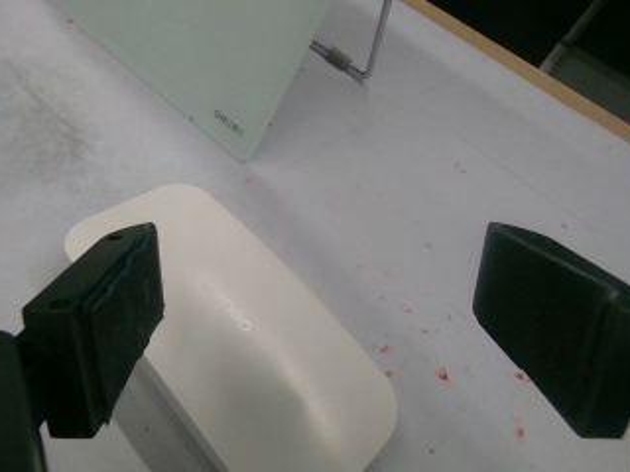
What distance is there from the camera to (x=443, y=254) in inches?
9.28

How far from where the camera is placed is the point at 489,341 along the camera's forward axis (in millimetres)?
209

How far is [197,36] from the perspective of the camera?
22.8 centimetres

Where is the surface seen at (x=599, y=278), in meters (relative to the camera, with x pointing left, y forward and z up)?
(-0.046, 0.073, -0.007)

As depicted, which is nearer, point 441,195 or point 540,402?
point 540,402

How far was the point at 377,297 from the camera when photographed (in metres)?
0.20

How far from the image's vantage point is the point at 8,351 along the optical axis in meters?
0.06

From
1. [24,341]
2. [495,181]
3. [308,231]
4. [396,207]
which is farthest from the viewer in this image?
[495,181]

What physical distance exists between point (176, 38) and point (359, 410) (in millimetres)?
214

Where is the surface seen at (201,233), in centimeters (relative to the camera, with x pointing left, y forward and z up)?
(5.3, 19.6, 0.1)

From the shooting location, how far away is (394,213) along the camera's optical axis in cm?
24.4

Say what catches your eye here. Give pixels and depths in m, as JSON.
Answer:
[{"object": "eraser", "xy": [262, 325], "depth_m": 0.178}]

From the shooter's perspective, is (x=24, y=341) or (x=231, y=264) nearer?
(x=24, y=341)

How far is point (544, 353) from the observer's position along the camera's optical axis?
0.08m

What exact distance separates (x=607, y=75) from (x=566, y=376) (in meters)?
1.59

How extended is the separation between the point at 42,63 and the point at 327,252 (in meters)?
0.20

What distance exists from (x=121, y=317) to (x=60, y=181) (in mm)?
152

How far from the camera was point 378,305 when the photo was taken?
202 mm
